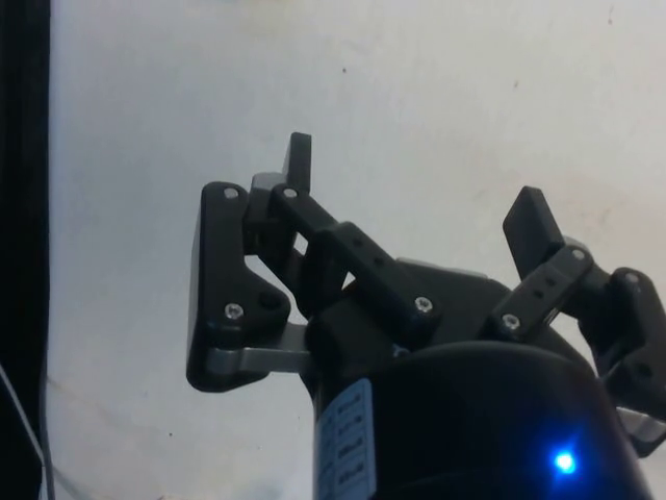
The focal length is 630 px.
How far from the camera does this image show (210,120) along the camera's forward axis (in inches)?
17.31

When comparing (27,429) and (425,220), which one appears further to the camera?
(27,429)

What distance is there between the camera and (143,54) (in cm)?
41.4

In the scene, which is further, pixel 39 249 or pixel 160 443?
pixel 160 443

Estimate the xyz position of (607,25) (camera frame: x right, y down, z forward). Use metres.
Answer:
(0.171, -0.148, 0.401)

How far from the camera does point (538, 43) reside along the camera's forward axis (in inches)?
16.03

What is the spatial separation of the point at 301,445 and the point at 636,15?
47.7cm

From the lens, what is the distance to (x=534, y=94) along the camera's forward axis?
16.80 inches

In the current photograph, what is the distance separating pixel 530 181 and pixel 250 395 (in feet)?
1.06

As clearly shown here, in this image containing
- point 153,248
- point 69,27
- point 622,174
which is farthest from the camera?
point 153,248

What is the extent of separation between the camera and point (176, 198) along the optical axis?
476mm

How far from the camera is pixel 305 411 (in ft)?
2.03

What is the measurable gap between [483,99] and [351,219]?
0.425 feet

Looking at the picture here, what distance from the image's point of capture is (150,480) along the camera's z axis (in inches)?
26.85

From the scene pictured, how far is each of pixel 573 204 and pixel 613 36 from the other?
0.12 m

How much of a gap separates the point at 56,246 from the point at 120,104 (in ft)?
0.46

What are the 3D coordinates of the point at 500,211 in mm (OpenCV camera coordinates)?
(125, -37, 482)

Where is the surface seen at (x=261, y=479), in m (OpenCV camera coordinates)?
(-0.078, 0.233, 0.679)

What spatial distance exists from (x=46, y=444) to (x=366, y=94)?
1.588 ft

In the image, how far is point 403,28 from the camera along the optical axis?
0.40m

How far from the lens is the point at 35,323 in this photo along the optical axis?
0.55 m

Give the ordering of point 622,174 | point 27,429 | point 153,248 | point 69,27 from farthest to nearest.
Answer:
point 27,429
point 153,248
point 622,174
point 69,27
